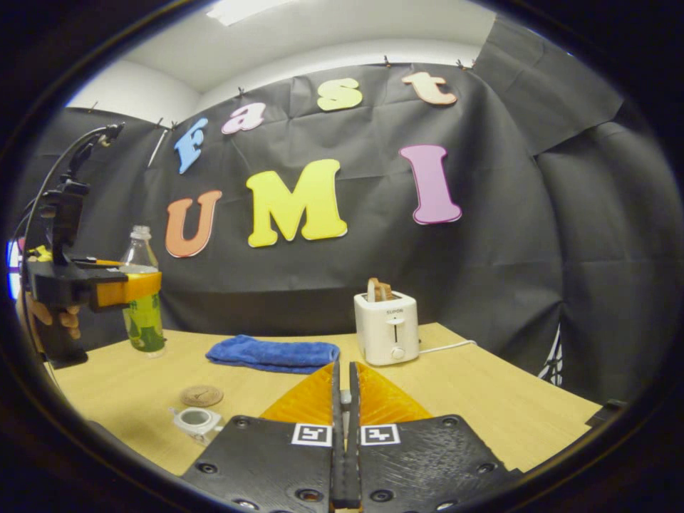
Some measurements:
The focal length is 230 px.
The distance between the camera and the wooden table located at x=494, y=406 comes out to 20.3 centimetres.
When the spot at x=444, y=264 and the round coaster located at x=203, y=395 are compared by camera distance, the farther is the spot at x=444, y=264.
From the camera's viewpoint, the farther of the white toaster located at x=386, y=328 and the spot at x=510, y=242 is the spot at x=510, y=242.
